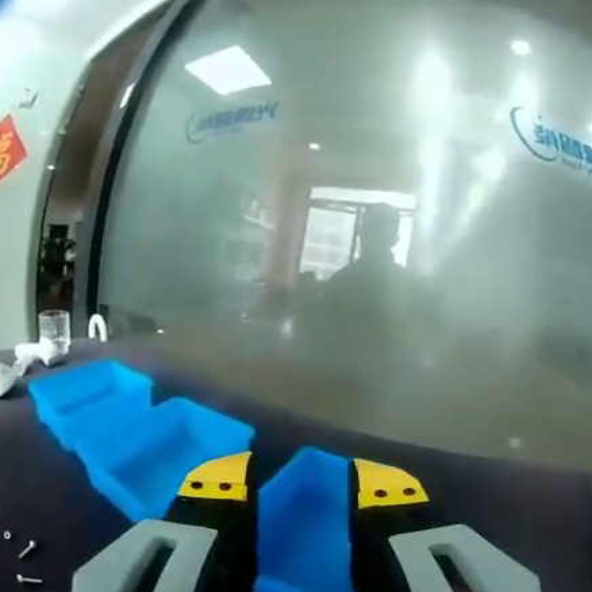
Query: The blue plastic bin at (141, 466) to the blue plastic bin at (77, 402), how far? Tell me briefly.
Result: Estimated: 16.8 cm.
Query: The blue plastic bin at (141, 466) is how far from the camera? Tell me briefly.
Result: Estimated at 24.3 cm.
